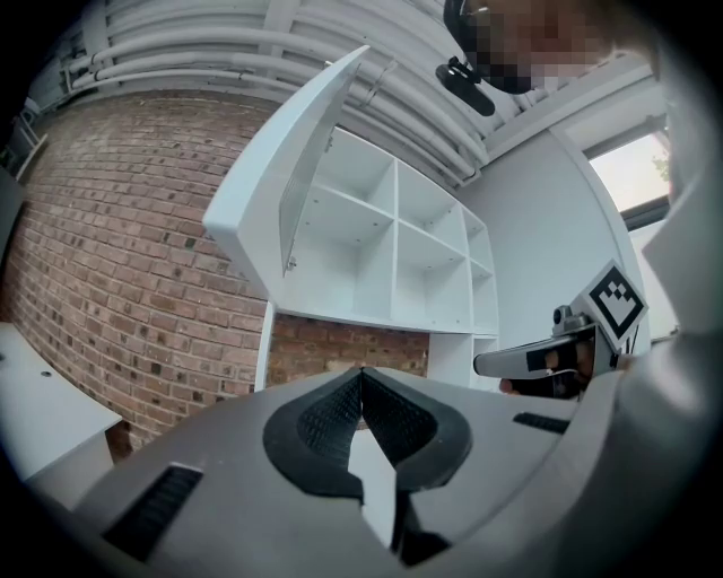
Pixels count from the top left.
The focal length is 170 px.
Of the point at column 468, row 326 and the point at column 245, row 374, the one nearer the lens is the point at column 245, row 374.
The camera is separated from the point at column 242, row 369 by 19 inches.
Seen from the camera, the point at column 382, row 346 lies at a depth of 30 inches.
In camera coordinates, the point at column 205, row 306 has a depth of 18 inches.
